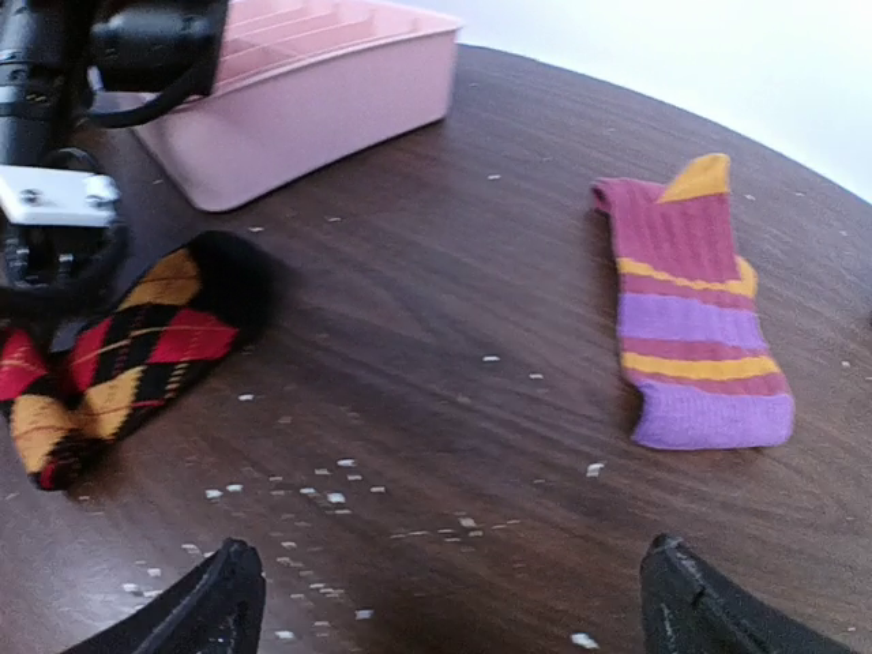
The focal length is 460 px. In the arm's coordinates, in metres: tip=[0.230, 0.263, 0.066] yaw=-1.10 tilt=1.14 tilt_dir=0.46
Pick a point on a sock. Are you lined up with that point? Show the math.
Sock: pixel (710, 380)
Where the gripper would land, going straight down: (448, 603)
Offset right in the picture ≈ 0.123 m
Offset up in the picture ≈ 0.085 m
Picture right, in the arm's axes = (cos(yaw), sin(yaw)) = (cos(-1.10), sin(-1.10)) = (0.454, -0.891)
Picture up, in the arm's axes = (-sin(yaw), cos(yaw)) = (0.891, 0.454)
Move = offset right * picture right + offset up * picture up = 0.123 * (0.454, -0.891) + 0.085 * (0.891, 0.454) = (0.132, -0.071) m
Target = tip + move = (0.230, 0.263) + (0.132, -0.071) = (0.362, 0.192) m
Length of the move = sqrt(0.132^2 + (-0.071)^2) = 0.150 m
Lined up (within 0.02 m)? 0.150 >= 0.02, so no
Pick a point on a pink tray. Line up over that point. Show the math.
Pink tray: pixel (324, 78)
Where the gripper would land, going straight down: (448, 603)
Offset right in the picture ≈ -0.071 m
Offset up in the picture ≈ 0.255 m
Picture right, in the arm's axes = (cos(yaw), sin(yaw)) = (cos(-1.10), sin(-1.10)) = (0.454, -0.891)
Picture up, in the arm's axes = (-sin(yaw), cos(yaw)) = (0.891, 0.454)
Move = offset right * picture right + offset up * picture up = -0.071 * (0.454, -0.891) + 0.255 * (0.891, 0.454) = (0.195, 0.179) m
Target = tip + move = (0.230, 0.263) + (0.195, 0.179) = (0.425, 0.442) m
Length of the move = sqrt(0.195^2 + 0.179^2) = 0.265 m
Lined up before moving (within 0.02 m)? 0.265 >= 0.02, so no
